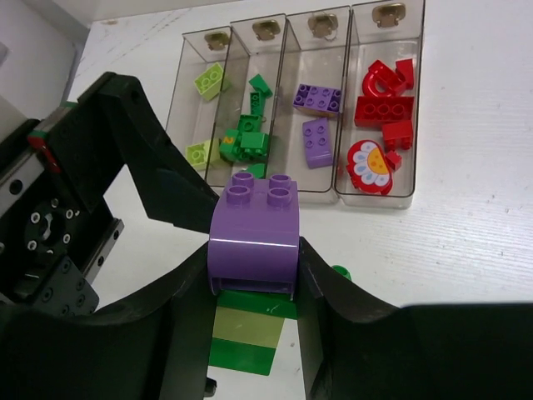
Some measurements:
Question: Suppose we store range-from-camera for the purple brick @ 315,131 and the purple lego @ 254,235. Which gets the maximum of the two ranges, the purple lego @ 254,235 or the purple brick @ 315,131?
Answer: the purple brick

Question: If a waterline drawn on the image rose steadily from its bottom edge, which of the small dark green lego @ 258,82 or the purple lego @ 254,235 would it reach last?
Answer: the small dark green lego

